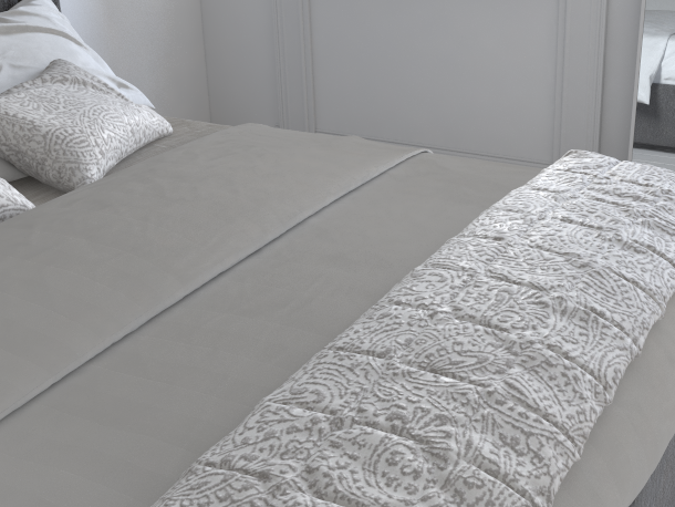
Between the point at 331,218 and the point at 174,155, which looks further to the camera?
the point at 174,155

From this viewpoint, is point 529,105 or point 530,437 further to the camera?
point 529,105

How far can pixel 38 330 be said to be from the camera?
4.95ft

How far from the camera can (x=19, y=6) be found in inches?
111

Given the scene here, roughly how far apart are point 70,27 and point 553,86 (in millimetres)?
1752

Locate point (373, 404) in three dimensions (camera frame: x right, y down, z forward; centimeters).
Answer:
(5, 19, 126)

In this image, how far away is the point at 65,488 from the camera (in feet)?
4.04

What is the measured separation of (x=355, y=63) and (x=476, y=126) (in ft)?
1.90

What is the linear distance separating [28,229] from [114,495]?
0.77 m

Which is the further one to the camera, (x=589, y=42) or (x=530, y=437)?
(x=589, y=42)

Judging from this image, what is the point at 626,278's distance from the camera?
62.8 inches

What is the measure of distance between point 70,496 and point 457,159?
1.38 meters

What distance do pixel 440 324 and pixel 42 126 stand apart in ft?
3.96

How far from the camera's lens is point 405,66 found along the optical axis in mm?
3881

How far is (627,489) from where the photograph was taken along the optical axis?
1.35 m

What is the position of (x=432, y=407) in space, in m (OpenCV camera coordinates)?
(0.12, 0.19, 1.25)

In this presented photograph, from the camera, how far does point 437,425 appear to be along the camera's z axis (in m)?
1.22

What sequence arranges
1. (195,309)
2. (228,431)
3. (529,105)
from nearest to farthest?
(228,431)
(195,309)
(529,105)

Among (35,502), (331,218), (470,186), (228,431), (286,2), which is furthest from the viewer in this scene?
(286,2)

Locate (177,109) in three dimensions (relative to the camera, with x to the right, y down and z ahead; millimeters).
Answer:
(-705, -637, 4310)

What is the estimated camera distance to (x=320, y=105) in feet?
13.7

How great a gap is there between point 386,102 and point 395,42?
256 mm

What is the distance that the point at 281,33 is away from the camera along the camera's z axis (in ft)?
13.5
